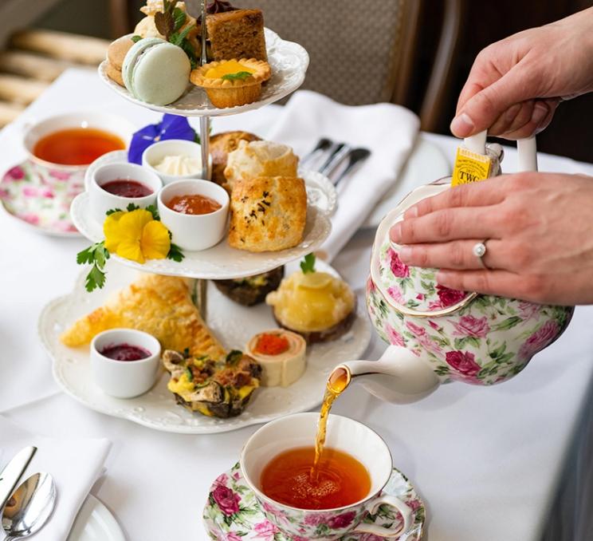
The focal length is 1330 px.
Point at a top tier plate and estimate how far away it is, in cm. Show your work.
Location: (272, 90)
Edge pixels: (118, 93), (308, 65)
Size in pixels = √((308 - 118)² + (93 - 65)²) = 192 px
Physical size ≈ 14.9 cm
Distance from the camera = focal length · physical size / size in pixels = 1330 · 14.9 / 192 = 103.2 cm
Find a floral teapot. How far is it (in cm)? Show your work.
Location: (447, 317)
Edge pixels: (411, 400), (524, 140)
Size in pixels = √((524 - 411)² + (400 - 140)²) = 283 px
Physical size ≈ 19.9 cm
Distance from the camera = focal length · physical size / size in pixels = 1330 · 19.9 / 283 = 93.5 cm
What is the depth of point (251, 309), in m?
1.20
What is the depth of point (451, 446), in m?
1.05
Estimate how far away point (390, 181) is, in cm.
133.1
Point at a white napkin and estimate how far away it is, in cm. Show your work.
Location: (354, 132)
Edge pixels: (317, 93), (376, 203)
Size in pixels = √((376 - 317)² + (203 - 93)²) = 125 px
Physical size ≈ 13.1 cm
Distance from the camera = focal length · physical size / size in pixels = 1330 · 13.1 / 125 = 139.4 cm
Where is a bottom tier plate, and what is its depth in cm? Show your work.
Location: (225, 329)
Edge pixels: (43, 345), (359, 357)
Size in pixels = √((359 - 43)² + (357 - 345)²) = 316 px
Physical size ≈ 26.2 cm
Distance from the camera = focal length · physical size / size in pixels = 1330 · 26.2 / 316 = 110.3 cm
